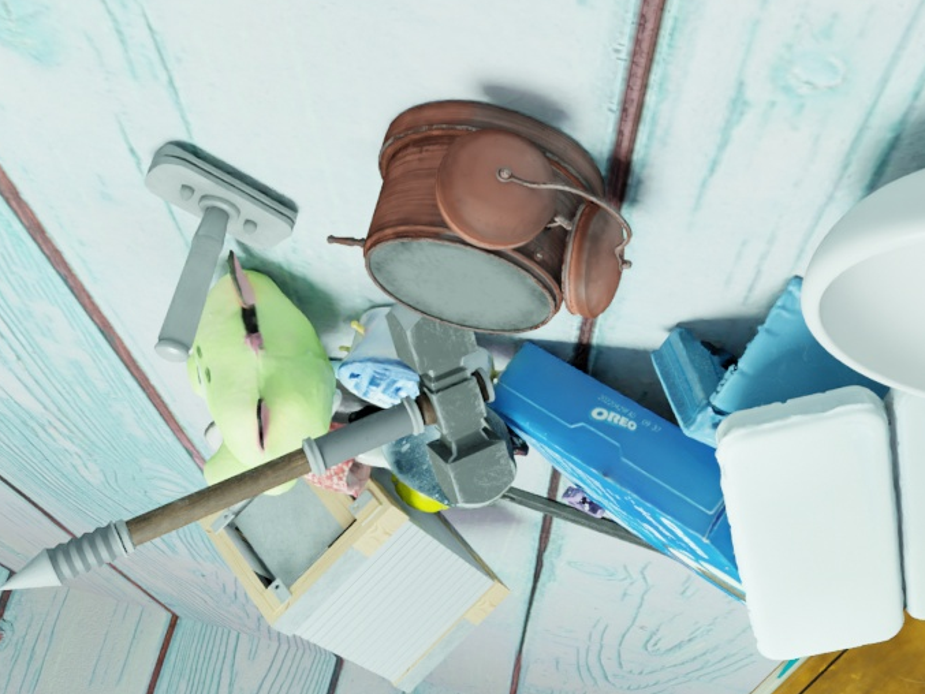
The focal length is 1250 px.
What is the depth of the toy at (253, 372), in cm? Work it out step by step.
Opposite edges: (232, 260), (261, 465)
Actual size across the line of sight: about 14.7 cm
Size in pixels = sqrt((261 - 232)^2 + (465 - 260)^2) = 207 px
Depth = focal length * actual size / size in pixels = 1250 * 14.7 / 207 = 88.8 cm
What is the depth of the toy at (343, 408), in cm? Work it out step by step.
Opposite edges: (211, 450), (371, 408)
Actual size across the line of sight: about 13.5 cm
Size in pixels = sqrt((371 - 211)^2 + (450 - 408)^2) = 165 px
Depth = focal length * actual size / size in pixels = 1250 * 13.5 / 165 = 102.3 cm
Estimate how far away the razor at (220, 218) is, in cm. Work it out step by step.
Opposite edges: (179, 140), (179, 361)
Actual size across the line of sight: about 12.7 cm
Size in pixels = 361 - 140 = 221 px
Depth = focal length * actual size / size in pixels = 1250 * 12.7 / 221 = 71.8 cm
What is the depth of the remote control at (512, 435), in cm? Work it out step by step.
Opposite edges: (336, 417), (529, 447)
Actual size across the line of sight: about 16.3 cm
Size in pixels = sqrt((529 - 336)^2 + (447 - 417)^2) = 195 px
Depth = focal length * actual size / size in pixels = 1250 * 16.3 / 195 = 104.5 cm
